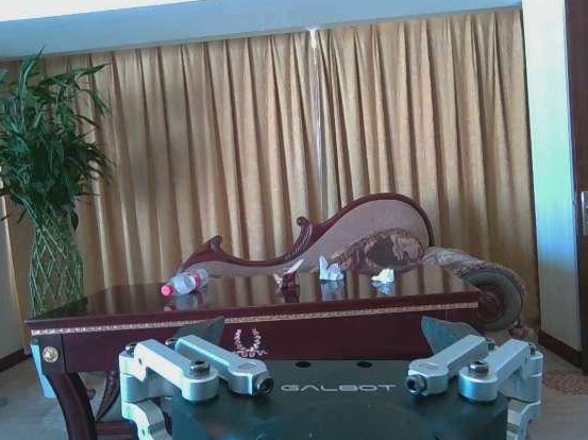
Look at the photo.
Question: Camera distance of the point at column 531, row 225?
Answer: approx. 307.7 centimetres

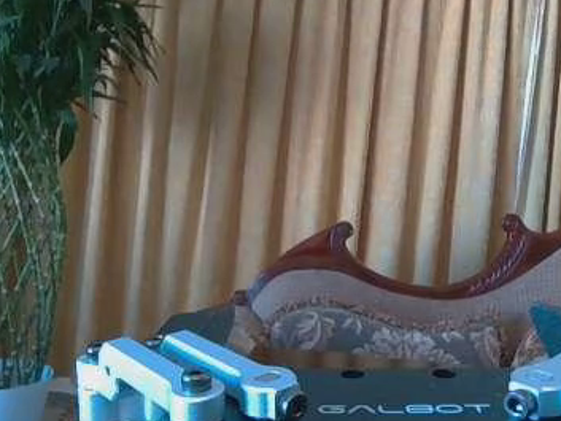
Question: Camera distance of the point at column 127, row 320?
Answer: approx. 272.9 centimetres

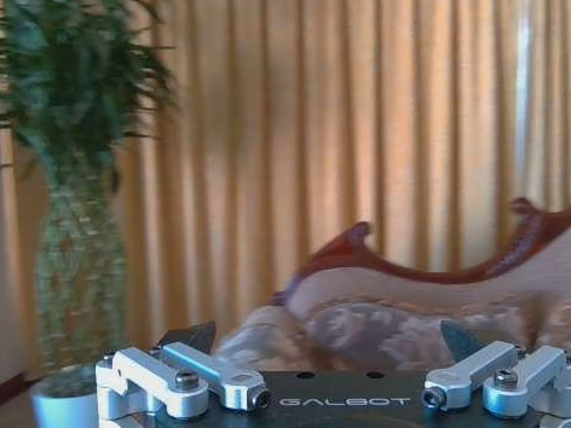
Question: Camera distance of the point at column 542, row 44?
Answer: approx. 205.8 centimetres

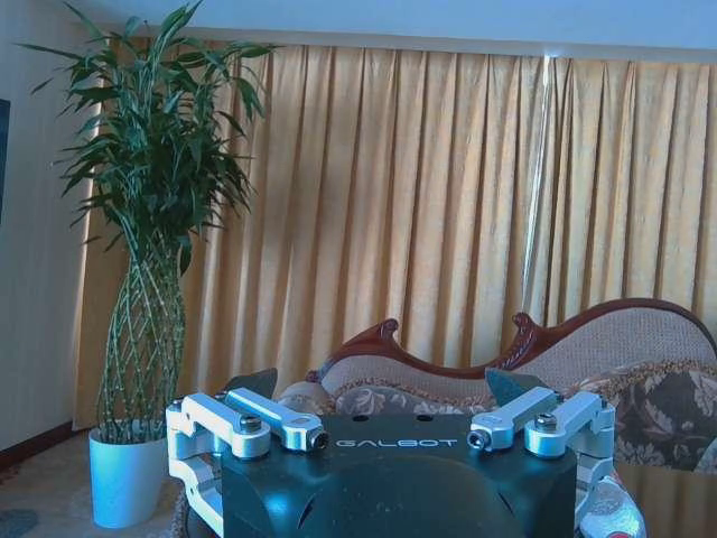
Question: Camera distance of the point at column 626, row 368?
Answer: approx. 162.9 centimetres

